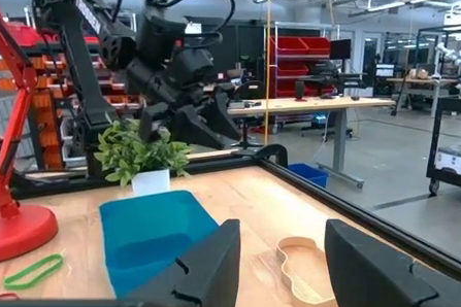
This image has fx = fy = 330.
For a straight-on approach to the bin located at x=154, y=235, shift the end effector 153 millimeters left and 201 millimeters down.
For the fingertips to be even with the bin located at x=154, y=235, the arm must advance 337 millimeters.
